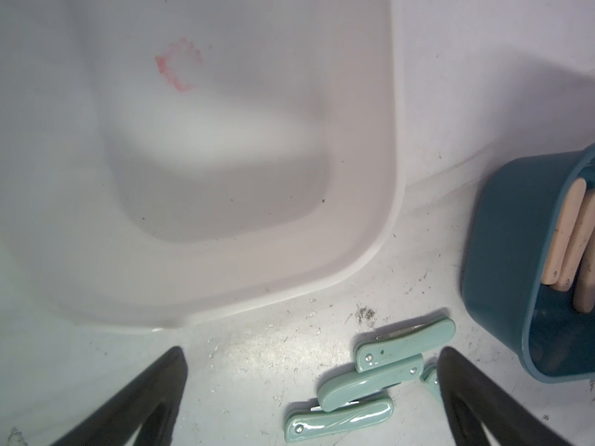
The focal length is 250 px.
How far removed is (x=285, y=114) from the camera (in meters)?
0.163

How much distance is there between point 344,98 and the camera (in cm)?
16.8

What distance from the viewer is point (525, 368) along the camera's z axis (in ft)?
0.536

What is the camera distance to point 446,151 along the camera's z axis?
0.628 ft

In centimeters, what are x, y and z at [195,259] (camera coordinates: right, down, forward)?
(-6.6, 2.2, 16.9)

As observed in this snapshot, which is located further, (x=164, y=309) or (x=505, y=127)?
(x=505, y=127)

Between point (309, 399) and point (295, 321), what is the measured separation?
0.070 meters

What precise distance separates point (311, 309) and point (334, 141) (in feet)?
0.389

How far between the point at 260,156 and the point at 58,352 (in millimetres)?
167

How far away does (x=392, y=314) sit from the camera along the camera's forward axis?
0.211 metres

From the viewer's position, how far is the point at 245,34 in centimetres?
15.0

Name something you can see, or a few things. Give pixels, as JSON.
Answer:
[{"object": "white tub", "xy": [396, 173]}]

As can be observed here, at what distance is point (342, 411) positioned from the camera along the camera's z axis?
0.697 ft

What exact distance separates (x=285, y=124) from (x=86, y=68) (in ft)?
0.353

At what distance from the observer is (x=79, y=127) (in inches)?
5.66

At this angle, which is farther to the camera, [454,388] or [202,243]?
[202,243]

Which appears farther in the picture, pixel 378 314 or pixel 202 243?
pixel 378 314

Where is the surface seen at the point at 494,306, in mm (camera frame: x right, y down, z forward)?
(148, 58, 178)
